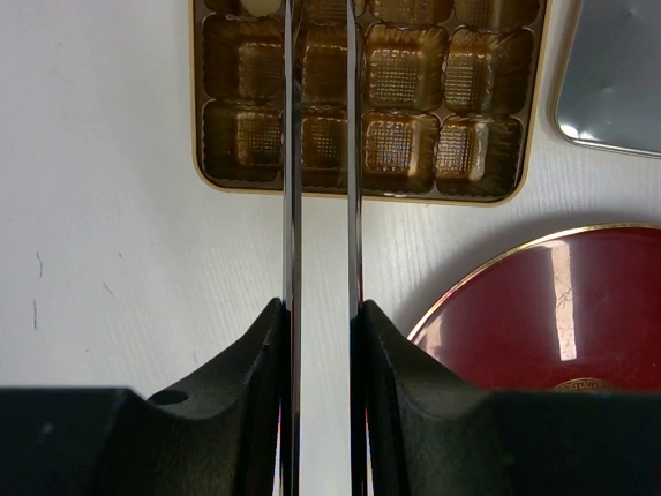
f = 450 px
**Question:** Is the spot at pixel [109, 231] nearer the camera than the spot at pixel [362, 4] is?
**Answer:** No.

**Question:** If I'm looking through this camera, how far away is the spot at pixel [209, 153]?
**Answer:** The depth is 25.5 cm.

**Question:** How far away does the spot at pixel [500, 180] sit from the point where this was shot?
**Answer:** The depth is 25.8 cm.

